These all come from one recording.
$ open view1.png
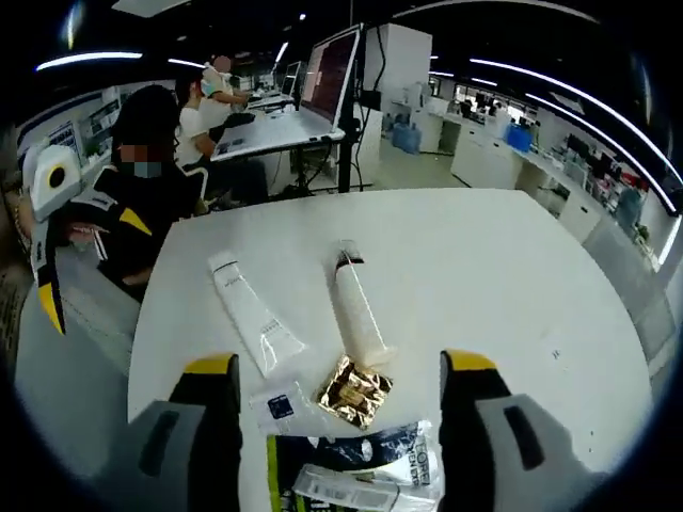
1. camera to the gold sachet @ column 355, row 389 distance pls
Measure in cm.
19.4 centimeters or so.
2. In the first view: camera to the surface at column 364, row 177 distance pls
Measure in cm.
Approximately 210.0 centimeters.
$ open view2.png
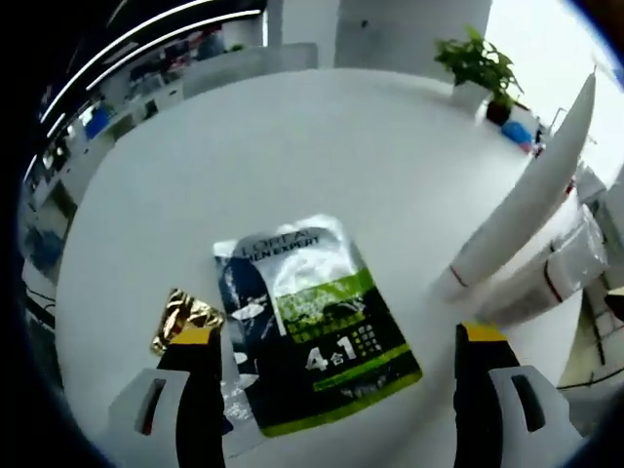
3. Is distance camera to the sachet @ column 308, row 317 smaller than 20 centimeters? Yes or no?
Yes
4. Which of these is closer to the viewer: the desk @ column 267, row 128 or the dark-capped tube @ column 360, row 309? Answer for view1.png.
The dark-capped tube is the nearer one.
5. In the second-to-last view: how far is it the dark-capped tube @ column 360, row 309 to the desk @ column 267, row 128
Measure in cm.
Best guess: 45.7 centimeters.
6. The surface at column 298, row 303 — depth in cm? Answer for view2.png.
It's roughly 14.2 centimeters from the lens.
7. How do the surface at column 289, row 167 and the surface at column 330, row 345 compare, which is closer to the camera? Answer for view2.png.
That would be the surface at column 330, row 345.
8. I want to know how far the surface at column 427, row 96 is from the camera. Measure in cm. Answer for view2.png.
Estimated at 54.7 centimeters.
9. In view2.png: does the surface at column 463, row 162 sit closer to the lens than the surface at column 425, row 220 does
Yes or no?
No
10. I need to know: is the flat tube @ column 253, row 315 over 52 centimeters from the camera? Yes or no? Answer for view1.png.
No
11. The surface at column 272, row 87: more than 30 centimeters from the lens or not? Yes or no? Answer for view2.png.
Yes
